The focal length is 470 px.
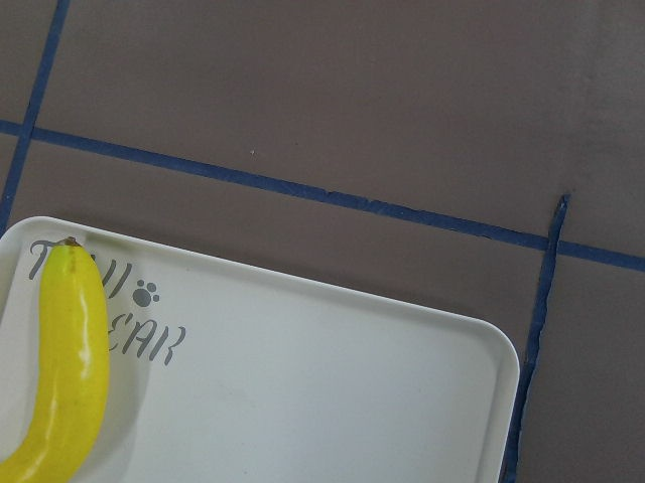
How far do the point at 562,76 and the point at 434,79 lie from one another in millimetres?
94

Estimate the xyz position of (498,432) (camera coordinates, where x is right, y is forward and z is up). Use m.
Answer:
(0.121, 0.322, -0.130)

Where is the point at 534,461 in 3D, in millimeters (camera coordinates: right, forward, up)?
(147, 325, -151)

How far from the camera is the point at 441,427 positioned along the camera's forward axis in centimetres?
32.7

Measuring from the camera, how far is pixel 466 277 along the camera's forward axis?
33.8cm

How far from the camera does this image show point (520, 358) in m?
0.331

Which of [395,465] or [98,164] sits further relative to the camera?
[98,164]

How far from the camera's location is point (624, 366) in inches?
12.92

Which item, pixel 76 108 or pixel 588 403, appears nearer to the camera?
pixel 588 403

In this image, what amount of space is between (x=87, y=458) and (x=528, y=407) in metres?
0.316

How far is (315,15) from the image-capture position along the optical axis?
35.9 centimetres

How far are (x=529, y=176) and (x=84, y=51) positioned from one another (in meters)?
0.352

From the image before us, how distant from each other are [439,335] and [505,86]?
19.1 cm

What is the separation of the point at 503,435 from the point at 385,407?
82mm

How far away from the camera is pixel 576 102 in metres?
0.345

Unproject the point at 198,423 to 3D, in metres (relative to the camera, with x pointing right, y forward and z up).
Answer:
(-0.089, 0.335, -0.128)

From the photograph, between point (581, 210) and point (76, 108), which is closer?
point (581, 210)

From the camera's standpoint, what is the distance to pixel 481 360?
329 millimetres

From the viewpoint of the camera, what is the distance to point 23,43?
1.204ft

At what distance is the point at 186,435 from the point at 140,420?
35 millimetres

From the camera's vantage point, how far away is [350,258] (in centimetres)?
34.2
